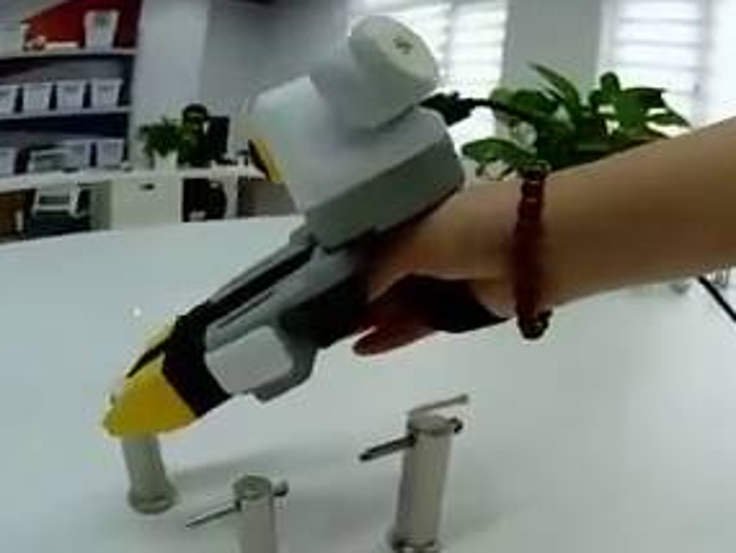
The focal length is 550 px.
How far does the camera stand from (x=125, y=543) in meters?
0.21

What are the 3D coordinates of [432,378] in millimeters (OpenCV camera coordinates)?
(51, 80, 419)

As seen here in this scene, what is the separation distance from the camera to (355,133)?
0.19 metres

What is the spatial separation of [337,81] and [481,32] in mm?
3501

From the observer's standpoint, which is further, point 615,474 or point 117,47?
point 117,47

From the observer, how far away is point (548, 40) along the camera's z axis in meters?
2.78

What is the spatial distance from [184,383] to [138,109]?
5425 mm

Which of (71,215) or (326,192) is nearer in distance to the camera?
(326,192)

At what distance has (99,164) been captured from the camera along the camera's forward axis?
475.0 centimetres

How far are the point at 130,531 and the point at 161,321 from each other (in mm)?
311

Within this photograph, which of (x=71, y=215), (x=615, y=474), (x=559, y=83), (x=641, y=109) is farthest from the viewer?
(x=71, y=215)

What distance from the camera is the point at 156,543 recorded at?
214 mm

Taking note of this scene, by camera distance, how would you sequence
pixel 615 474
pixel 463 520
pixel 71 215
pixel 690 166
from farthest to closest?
1. pixel 71 215
2. pixel 615 474
3. pixel 463 520
4. pixel 690 166

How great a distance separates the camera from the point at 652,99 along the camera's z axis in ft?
2.60

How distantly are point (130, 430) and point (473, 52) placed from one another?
3.55m

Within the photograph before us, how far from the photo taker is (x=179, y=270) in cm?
71.7

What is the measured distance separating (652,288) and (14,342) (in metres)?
0.94

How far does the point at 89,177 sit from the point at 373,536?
3.38 m

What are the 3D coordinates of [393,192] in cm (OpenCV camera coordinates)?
(0.9, -3.0, 19.5)

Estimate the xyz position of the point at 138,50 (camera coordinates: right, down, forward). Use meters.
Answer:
(-2.280, -2.303, 4.755)

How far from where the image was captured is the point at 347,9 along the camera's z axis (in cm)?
441.7

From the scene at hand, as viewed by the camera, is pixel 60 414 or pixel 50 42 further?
pixel 50 42

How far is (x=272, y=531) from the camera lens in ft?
0.56
